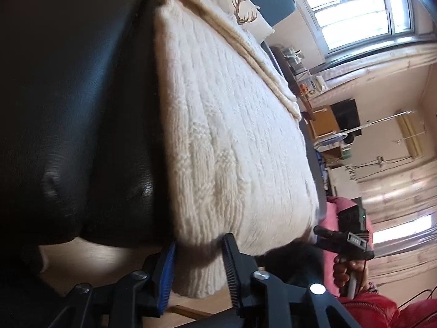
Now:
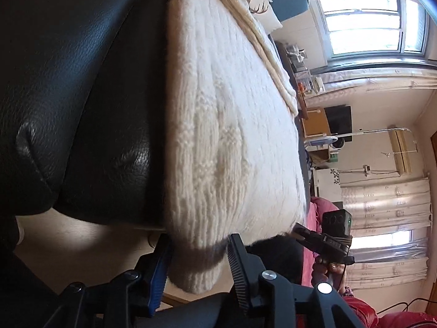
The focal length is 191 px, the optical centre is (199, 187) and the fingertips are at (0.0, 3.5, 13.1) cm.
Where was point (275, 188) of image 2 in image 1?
[280, 197]
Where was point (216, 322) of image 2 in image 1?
out of view
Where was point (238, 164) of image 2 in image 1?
[234, 183]
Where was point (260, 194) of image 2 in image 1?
[263, 206]
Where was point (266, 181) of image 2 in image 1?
[269, 193]
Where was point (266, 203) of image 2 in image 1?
[272, 213]
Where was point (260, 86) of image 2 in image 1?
[256, 100]
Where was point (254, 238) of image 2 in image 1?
[267, 247]
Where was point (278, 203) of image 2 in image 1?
[286, 211]
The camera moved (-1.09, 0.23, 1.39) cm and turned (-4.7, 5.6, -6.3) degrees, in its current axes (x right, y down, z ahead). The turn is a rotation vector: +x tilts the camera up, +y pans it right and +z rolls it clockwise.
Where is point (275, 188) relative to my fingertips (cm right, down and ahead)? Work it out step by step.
Same point in image 1: (280, 197)
Lens distortion: too large to triangulate
Depth ~ 20.2 cm
Right of the camera ~ 8.4 cm
Down from the camera ~ 0.1 cm
From the fingertips = (right, down, depth) - fingertips = (8.4, 0.1, 20.2) - (0.0, 3.5, 13.1) = (8.4, -3.4, 7.1) cm
Between the fingers? no
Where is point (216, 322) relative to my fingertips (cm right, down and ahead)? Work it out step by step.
Same point in image 1: out of view, so can't triangulate
Depth ~ 27.3 cm
Right of the camera ~ 3.0 cm
Down from the camera ~ 23.5 cm
From the fingertips = (right, down, depth) - fingertips = (3.0, 23.5, 27.3) - (0.0, 3.5, 13.1) = (3.0, 20.0, 14.2) cm
Between the fingers? no
